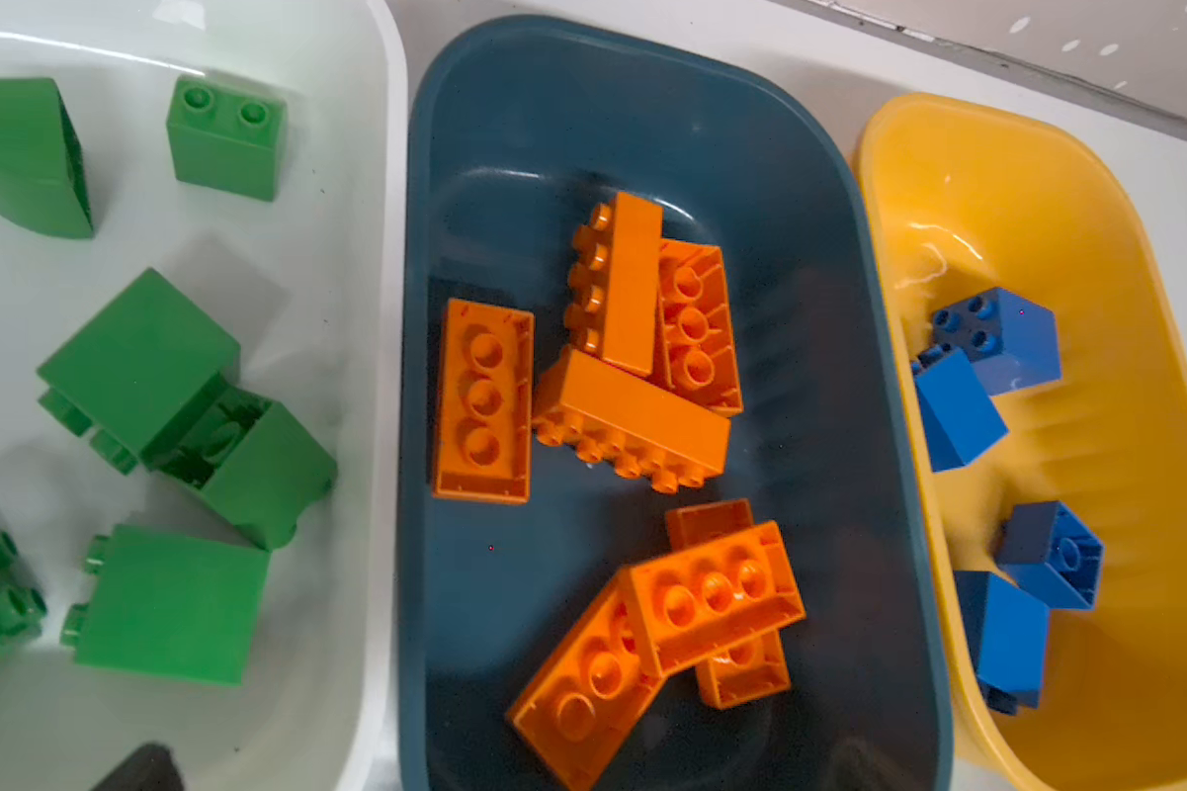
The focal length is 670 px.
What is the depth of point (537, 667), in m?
0.22
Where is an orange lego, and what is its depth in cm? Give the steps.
Pixel: (485, 333)
Edges: (481, 500), (490, 304)
Size in the image = sqrt((490 - 481)^2 + (500 - 304)^2) = 196 px
Actual size: about 6.5 cm
Depth = focal length * actual size / size in the image = 670 * 6.5 / 196 = 22.2 cm
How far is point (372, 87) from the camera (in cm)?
19.9
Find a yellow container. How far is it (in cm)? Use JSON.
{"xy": [992, 201], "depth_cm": 32.2}
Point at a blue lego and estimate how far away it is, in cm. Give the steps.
Pixel: (1046, 551)
Edges: (999, 542), (1101, 564)
Size in the image = sqrt((1101 - 999)^2 + (564 - 542)^2) = 104 px
Actual size: about 4.5 cm
Depth = focal length * actual size / size in the image = 670 * 4.5 / 104 = 29.0 cm
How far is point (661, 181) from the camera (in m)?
0.28
